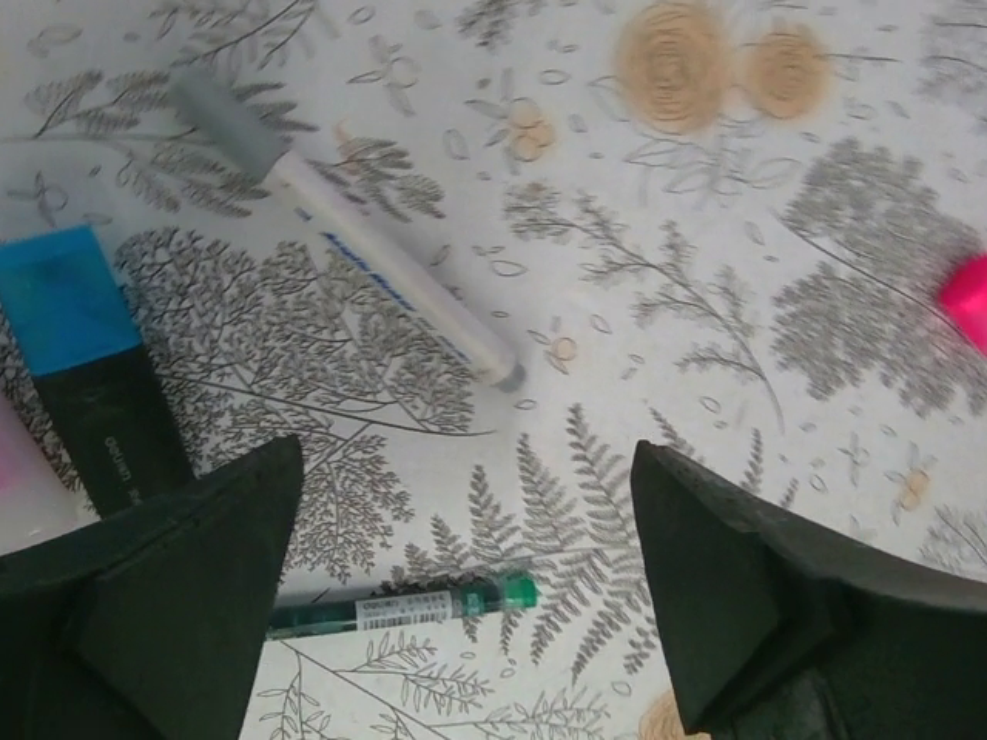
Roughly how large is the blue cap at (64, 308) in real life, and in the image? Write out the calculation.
Physical size ≈ 3.2 cm
Edge pixels: (34, 239), (89, 363)
Size in the image = √((89 − 34)² + (363 − 239)²) = 136 px
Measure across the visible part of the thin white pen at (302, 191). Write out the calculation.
Physical size ≈ 12.9 cm
Edge pixels: (174, 75), (519, 388)
Size in the image = √((519 − 174)² + (388 − 75)²) = 466 px
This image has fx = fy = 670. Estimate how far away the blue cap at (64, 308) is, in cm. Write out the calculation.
Depth = focal length × physical size / size in the image = 670 × 3.2 / 136 = 15.8 cm
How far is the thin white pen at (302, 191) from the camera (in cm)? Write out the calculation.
Depth = focal length × physical size / size in the image = 670 × 12.9 / 466 = 18.5 cm
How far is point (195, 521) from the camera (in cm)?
9.5
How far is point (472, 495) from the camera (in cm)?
21.3
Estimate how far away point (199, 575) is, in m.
0.094
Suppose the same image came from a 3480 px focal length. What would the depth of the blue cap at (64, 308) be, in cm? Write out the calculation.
Depth = focal length × physical size / size in the image = 3480 × 3.2 / 136 = 81.9 cm
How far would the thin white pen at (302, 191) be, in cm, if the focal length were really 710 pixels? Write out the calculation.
Depth = focal length × physical size / size in the image = 710 × 12.9 / 466 = 19.7 cm
